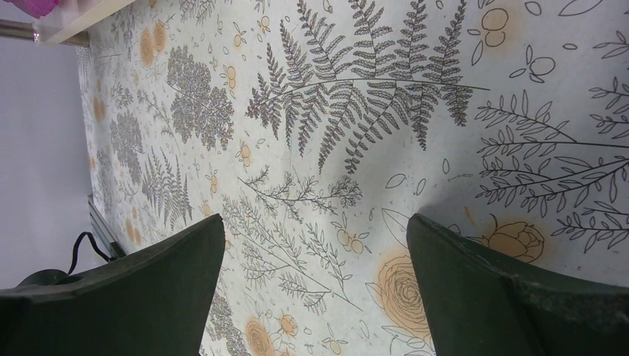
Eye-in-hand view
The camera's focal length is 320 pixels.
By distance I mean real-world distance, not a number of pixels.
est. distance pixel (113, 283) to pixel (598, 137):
14.2 centimetres
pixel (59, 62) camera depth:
61.1 centimetres
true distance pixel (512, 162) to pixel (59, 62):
78.6 centimetres
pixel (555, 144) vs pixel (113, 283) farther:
Pixel (555, 144)
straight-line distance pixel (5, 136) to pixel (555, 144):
83.2 centimetres
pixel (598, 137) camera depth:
10.0 centimetres
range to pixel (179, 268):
10.0 centimetres
